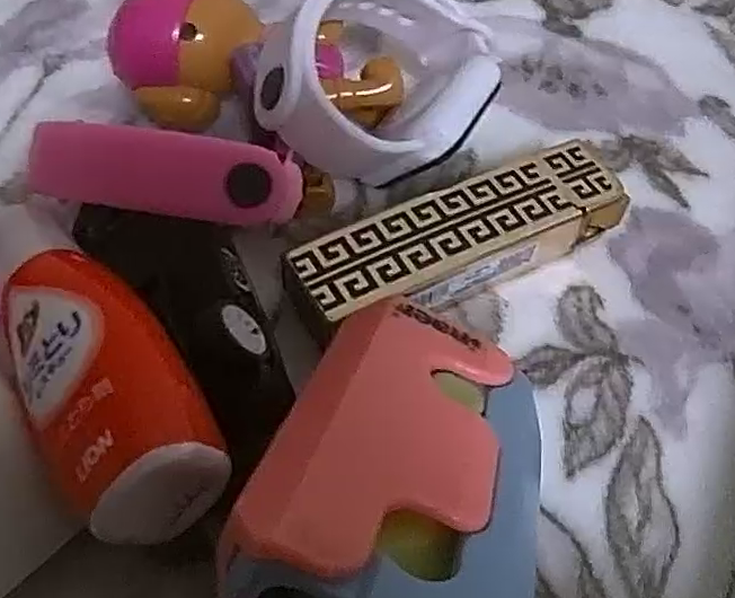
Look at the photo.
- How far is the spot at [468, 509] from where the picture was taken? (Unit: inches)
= 3
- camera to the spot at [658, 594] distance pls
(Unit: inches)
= 5
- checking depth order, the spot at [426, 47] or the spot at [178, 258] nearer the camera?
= spot at [178, 258]
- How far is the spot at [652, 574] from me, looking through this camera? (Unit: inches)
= 5
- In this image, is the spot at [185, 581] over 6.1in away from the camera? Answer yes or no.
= No.
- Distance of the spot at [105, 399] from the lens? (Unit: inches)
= 4
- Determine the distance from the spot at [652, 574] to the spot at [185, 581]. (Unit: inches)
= 4
